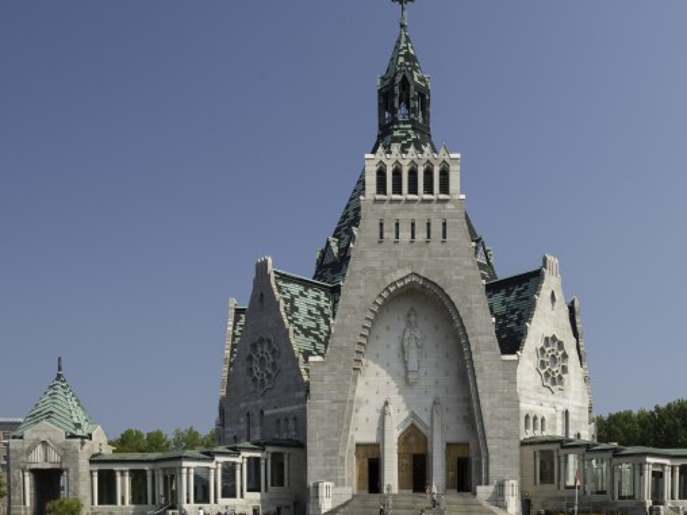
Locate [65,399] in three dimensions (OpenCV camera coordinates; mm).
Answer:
(-23168, 11851, 77411)

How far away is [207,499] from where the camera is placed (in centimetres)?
7086

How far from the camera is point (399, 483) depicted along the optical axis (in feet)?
238

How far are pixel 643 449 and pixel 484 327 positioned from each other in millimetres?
14763

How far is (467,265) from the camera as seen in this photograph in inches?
2877

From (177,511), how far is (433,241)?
28576mm

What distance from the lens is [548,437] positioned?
7461cm

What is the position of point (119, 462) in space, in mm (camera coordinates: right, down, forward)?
(-17751, 16317, 73512)

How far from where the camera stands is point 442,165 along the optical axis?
75.5 meters

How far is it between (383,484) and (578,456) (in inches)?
601

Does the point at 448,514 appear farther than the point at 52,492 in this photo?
No

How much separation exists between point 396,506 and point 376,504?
208cm

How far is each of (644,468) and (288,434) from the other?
95.8 ft

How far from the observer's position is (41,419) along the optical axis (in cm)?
7448

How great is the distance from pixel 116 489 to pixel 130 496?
250 cm

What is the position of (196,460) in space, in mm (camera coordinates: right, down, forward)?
(-11189, 15485, 70593)

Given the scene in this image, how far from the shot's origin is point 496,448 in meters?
70.3

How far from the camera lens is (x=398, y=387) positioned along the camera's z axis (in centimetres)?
7382

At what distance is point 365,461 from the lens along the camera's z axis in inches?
2871
